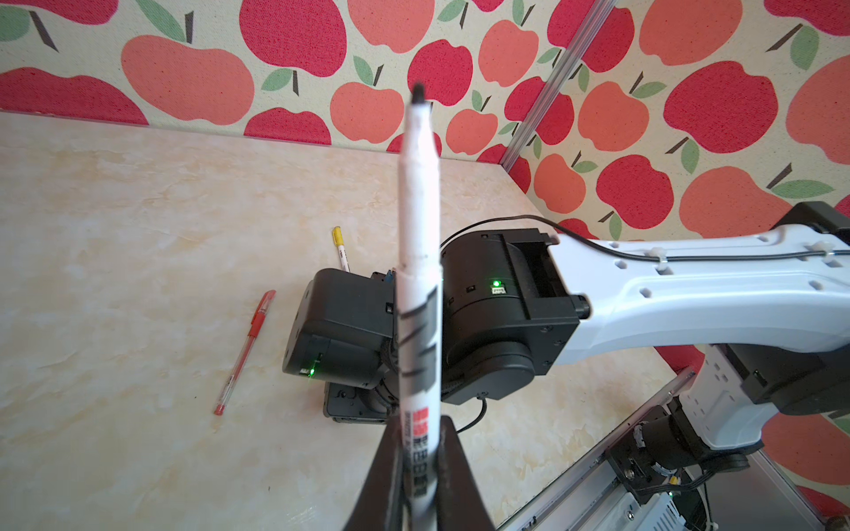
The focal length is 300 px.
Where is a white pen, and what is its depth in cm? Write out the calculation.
Pixel: (418, 275)
Edge pixels: (395, 307), (441, 307)
Apparent size = 441 - 395 = 46 px
Physical size ~ 1.0 cm
Depth = focal length * physical size / apparent size = 300 * 1.0 / 46 = 6.5 cm
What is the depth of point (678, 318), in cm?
16.4
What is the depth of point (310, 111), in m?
0.660
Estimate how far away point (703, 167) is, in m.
0.635
